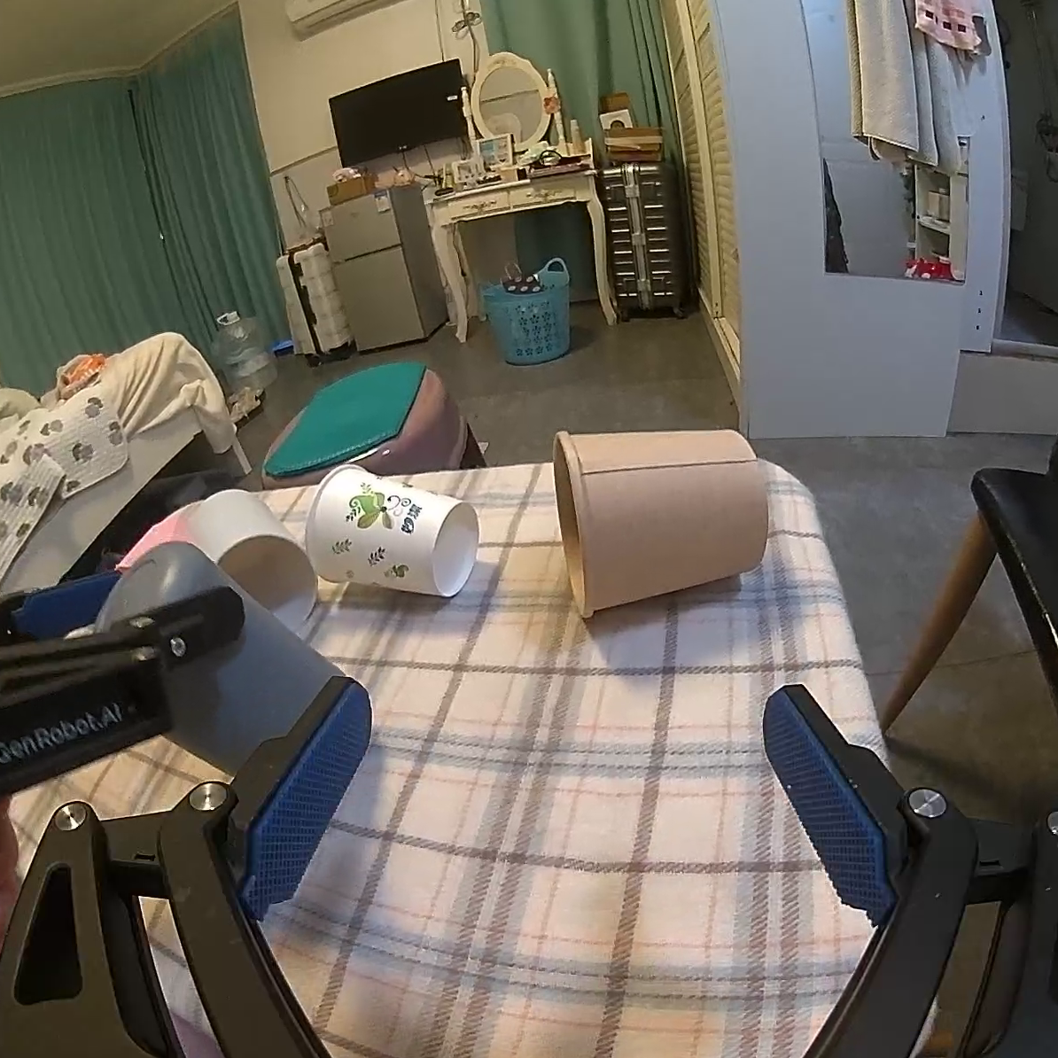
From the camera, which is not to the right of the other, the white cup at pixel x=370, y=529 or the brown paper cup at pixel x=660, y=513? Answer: the white cup
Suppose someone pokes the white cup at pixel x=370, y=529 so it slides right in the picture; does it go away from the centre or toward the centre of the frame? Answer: toward the centre
